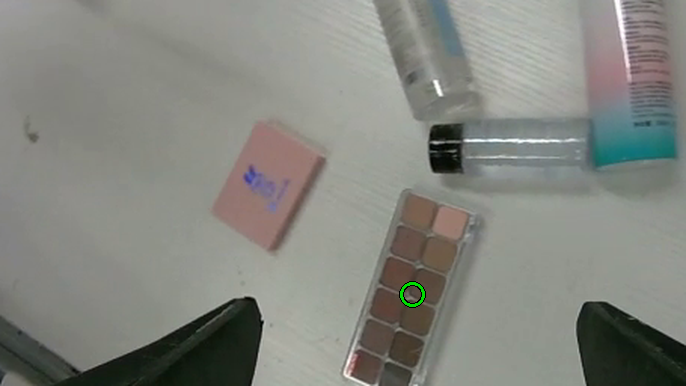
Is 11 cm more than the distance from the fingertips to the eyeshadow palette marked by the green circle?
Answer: No
